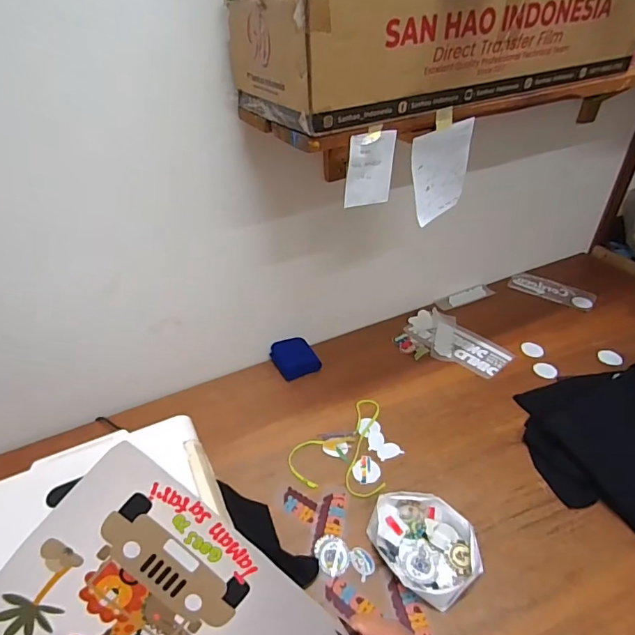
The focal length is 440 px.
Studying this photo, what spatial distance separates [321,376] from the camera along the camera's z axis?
3.894 feet

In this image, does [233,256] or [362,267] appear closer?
[233,256]

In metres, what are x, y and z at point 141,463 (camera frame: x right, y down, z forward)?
(-0.111, 0.092, 0.267)

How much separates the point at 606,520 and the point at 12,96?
1342 mm

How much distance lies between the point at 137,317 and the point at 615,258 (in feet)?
5.123

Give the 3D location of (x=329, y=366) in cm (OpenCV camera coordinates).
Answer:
(3.0, 13.7, 120.7)

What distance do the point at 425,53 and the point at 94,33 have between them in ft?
2.075

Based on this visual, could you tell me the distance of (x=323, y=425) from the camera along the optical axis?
3.476ft

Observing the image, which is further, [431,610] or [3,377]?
[3,377]

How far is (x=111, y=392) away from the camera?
1.085 m

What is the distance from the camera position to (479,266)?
1519 millimetres

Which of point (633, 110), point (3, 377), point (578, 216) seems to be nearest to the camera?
point (3, 377)

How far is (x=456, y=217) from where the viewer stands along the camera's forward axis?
142.1 cm

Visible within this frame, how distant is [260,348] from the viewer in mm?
1226

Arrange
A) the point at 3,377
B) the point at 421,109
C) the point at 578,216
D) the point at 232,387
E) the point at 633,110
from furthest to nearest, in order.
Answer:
1. the point at 578,216
2. the point at 633,110
3. the point at 232,387
4. the point at 3,377
5. the point at 421,109

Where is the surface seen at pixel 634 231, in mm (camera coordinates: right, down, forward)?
(1017, -273, 1518)

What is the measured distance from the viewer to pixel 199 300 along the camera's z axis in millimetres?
1113

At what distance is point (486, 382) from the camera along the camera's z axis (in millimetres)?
1161

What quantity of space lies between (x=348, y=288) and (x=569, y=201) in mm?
853

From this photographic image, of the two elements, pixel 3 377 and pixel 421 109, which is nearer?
pixel 421 109

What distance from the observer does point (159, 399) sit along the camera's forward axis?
1.137m

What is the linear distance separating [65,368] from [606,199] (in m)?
1.718

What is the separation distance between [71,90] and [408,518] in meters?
1.046
